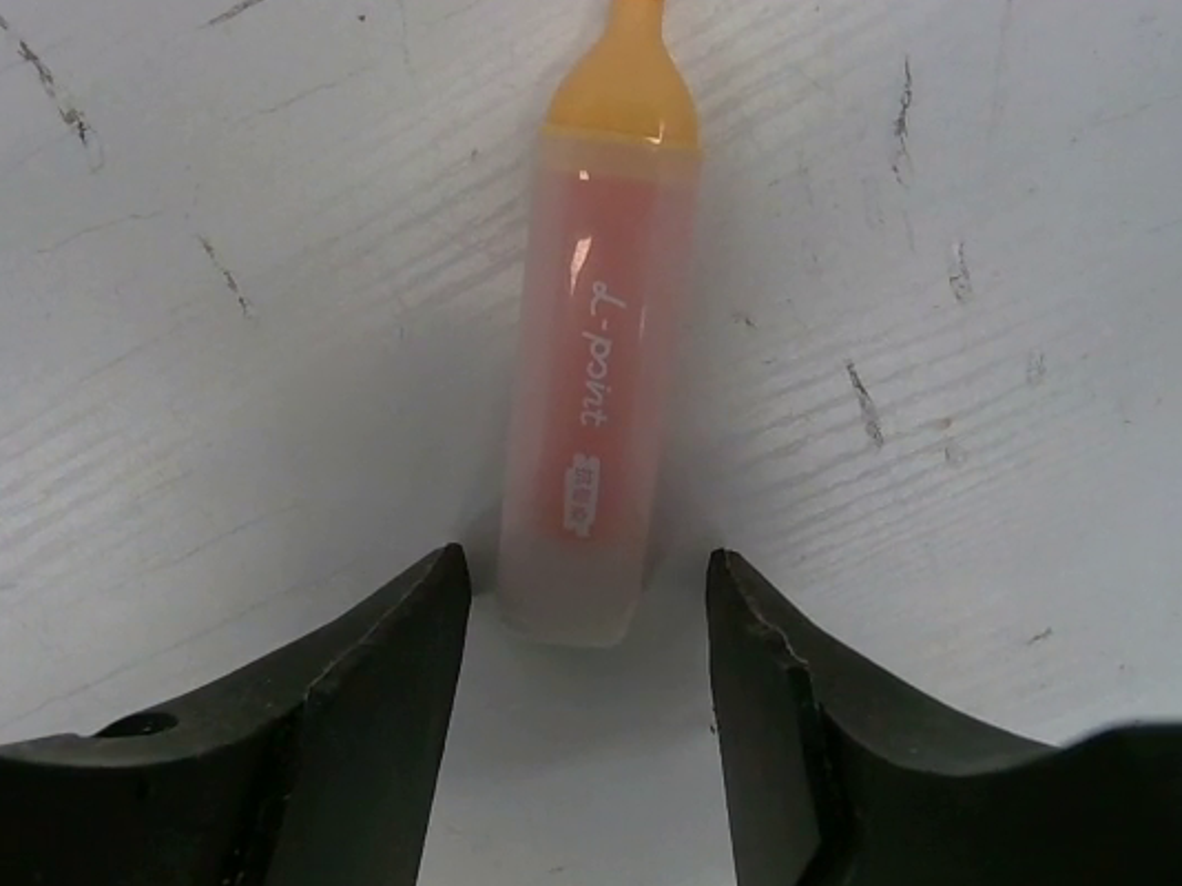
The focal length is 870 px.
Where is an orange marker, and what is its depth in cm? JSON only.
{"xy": [618, 151], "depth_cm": 12.3}
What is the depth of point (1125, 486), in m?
0.148
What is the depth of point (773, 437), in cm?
14.4
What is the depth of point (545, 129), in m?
0.124
